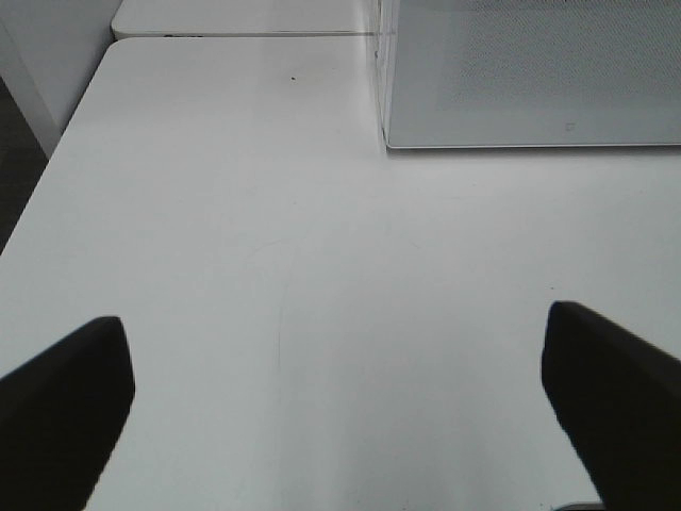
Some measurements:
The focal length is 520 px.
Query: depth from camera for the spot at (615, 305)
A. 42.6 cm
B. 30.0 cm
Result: A. 42.6 cm
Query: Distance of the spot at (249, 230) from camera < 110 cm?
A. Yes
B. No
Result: A. Yes
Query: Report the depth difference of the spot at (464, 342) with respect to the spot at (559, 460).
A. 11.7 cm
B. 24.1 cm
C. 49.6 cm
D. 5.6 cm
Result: D. 5.6 cm
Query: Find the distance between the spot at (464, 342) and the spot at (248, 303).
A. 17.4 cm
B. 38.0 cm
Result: A. 17.4 cm
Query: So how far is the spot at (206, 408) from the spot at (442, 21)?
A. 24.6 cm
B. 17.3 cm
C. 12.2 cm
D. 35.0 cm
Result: D. 35.0 cm
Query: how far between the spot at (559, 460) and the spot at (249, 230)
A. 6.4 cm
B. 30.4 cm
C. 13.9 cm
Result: B. 30.4 cm
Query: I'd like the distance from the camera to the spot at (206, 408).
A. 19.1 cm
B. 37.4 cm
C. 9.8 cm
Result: B. 37.4 cm
